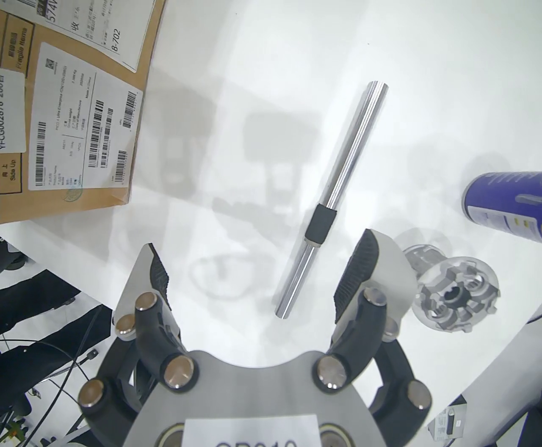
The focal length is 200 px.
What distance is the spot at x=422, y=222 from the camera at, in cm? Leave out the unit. 17.4
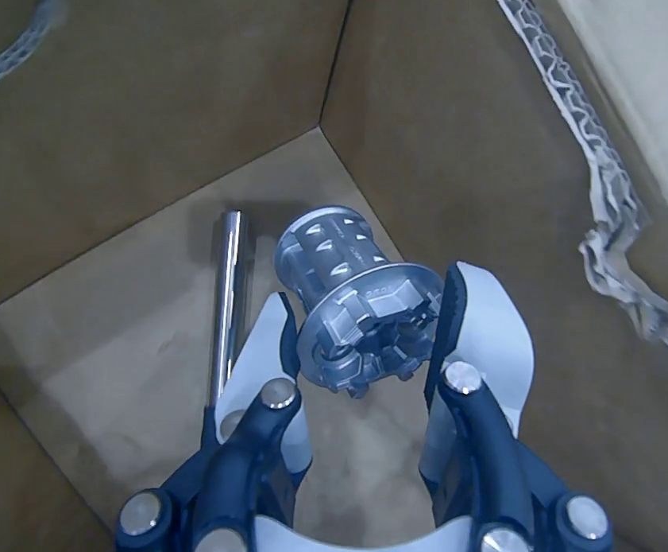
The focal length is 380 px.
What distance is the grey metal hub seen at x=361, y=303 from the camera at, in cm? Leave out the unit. 11.5
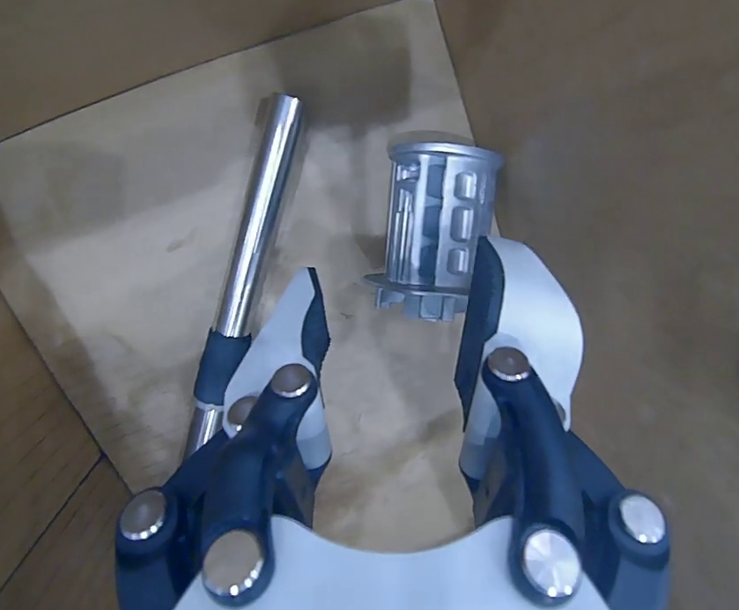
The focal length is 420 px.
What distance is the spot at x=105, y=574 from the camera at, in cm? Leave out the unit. 20.7
